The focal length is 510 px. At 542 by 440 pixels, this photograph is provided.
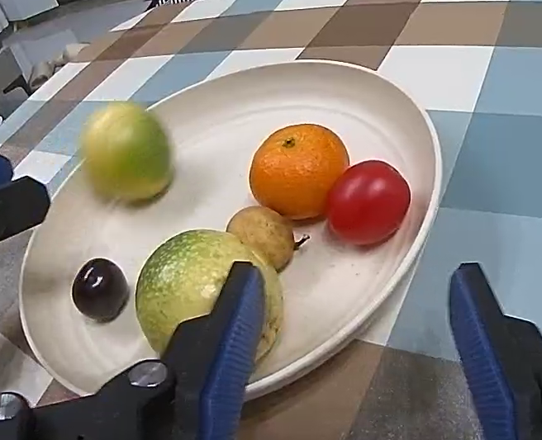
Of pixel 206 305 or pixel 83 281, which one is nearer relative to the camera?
pixel 206 305

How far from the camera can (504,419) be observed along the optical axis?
0.071 m

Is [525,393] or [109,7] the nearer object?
[525,393]

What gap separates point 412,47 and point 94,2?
112.20 inches

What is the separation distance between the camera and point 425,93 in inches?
9.95

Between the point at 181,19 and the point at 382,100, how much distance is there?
0.321 meters

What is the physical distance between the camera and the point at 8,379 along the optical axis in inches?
8.56

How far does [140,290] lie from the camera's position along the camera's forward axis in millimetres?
157

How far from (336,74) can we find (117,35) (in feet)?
1.185

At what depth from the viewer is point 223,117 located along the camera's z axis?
28.5cm

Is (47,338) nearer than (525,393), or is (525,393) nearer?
(525,393)

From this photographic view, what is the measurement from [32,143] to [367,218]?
32.8 cm

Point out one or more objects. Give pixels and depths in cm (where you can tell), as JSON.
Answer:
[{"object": "dark plum", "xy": [99, 290], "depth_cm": 20.1}, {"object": "cream plate", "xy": [391, 112], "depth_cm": 22.2}, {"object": "yellow-green round fruit", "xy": [128, 153], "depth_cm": 23.6}, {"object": "green mottled fruit", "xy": [188, 286], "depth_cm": 14.6}, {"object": "red tomato", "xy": [368, 201], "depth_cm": 17.7}, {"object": "small brown fruit", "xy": [260, 234]}]

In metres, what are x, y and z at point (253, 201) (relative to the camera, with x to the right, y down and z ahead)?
(-0.008, -0.008, 0.234)

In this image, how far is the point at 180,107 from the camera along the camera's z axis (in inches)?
11.29

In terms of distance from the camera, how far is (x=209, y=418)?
7.6 centimetres

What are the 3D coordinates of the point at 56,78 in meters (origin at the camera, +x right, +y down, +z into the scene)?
(-0.232, -0.140, 0.489)

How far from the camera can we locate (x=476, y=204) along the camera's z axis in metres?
0.192
